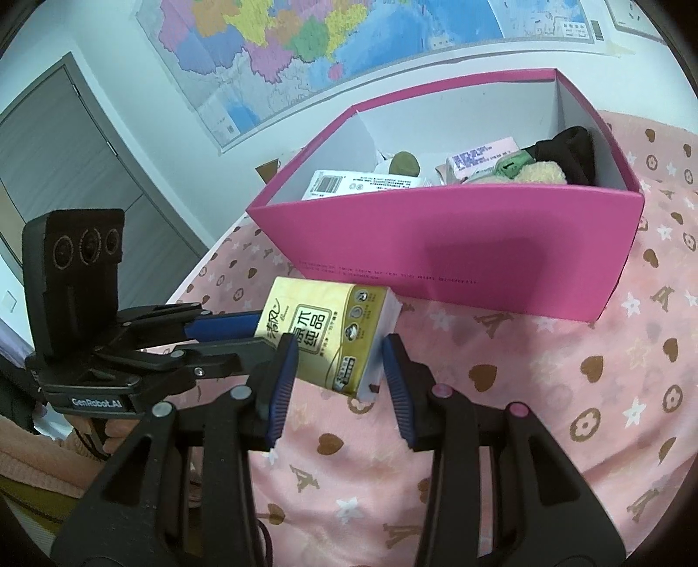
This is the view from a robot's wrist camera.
### What's the distance to pixel (x=379, y=186) from the camera position (centimetres)? A rough figure will do. Format: JSON
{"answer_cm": 22}

### What's the distance to pixel (x=498, y=186) from the camera position (centimetres)? A rough figure will do. Format: JSON
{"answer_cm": 10}

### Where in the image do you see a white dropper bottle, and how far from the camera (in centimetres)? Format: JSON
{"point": null, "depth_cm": null}

### For this image, determine the depth of the tissue pack. Report lengths in centimetres. A rough figure will do. Format: JSON
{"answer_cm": 12}

### Where in the image do you see a barcode, and how far from the camera (in centimetres)? Format: JSON
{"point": [328, 184], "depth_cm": 25}

